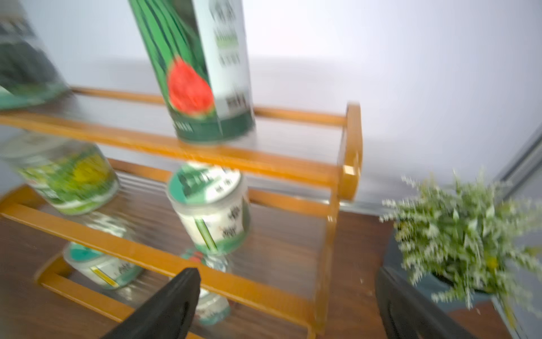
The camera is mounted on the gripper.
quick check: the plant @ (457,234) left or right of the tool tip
Right
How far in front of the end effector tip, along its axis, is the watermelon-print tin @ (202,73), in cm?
8.1 centimetres
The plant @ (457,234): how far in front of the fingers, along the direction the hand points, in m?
0.106 metres
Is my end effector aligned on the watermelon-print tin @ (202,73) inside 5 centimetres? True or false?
False
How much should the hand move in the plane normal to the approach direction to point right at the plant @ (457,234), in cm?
Right by 20.6 centimetres, then down by 7.3 centimetres
